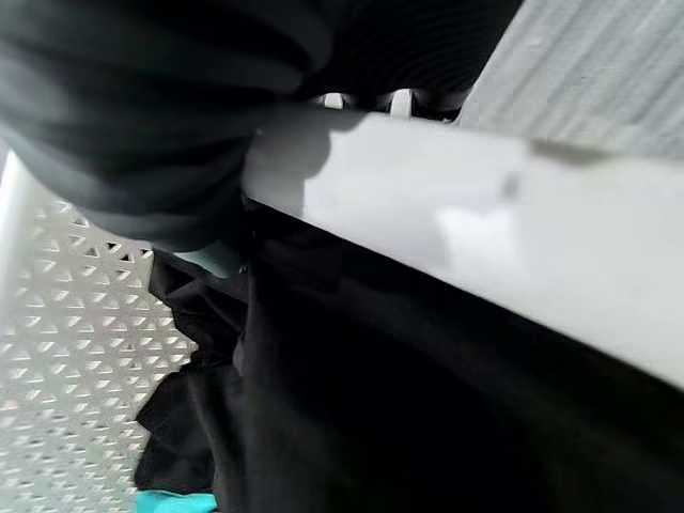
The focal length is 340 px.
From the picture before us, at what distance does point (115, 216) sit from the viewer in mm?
66

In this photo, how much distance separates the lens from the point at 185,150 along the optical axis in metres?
0.06

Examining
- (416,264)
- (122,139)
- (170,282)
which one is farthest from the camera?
(170,282)

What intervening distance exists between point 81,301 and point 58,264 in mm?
22

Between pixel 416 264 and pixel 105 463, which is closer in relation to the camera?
pixel 416 264

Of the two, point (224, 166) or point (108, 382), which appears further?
point (108, 382)

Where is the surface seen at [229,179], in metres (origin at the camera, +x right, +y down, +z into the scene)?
(-0.021, -0.020, 0.073)

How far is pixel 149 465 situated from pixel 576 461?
0.808 feet

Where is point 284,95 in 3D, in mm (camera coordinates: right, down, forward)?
(-8, -37, 72)

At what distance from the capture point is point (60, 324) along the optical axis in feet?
0.55

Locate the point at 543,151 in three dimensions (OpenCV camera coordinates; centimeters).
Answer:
(3.9, -2.2, 6.1)

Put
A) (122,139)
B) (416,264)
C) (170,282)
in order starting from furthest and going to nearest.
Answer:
(170,282) > (416,264) > (122,139)

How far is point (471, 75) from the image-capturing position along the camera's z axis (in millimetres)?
75

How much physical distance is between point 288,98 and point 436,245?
0.160ft

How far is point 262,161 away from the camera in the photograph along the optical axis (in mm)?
84

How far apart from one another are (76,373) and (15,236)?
80 millimetres

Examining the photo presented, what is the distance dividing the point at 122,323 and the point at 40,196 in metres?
0.07

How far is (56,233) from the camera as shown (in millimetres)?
149

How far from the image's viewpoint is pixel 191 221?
73 millimetres

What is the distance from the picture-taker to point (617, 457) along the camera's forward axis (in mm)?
65

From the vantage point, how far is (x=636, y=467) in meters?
0.06

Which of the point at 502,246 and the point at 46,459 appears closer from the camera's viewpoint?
the point at 502,246

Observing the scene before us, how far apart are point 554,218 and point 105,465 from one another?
0.27 metres
